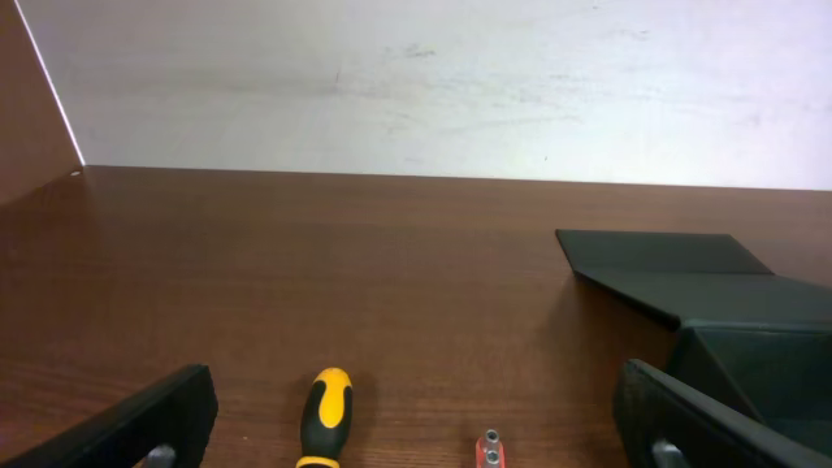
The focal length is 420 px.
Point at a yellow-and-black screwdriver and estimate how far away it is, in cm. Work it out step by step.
Position in the image: (328, 410)
Endpoints: (303, 416), (349, 422)
Apparent size = √((349 − 303)² + (422 − 416)²) = 46 px
Physical size ≈ 2.7 cm
Depth = focal length × physical size / apparent size = 420 × 2.7 / 46 = 24.7 cm
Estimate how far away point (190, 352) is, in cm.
32.6
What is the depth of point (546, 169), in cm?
61.4
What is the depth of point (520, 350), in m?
0.334
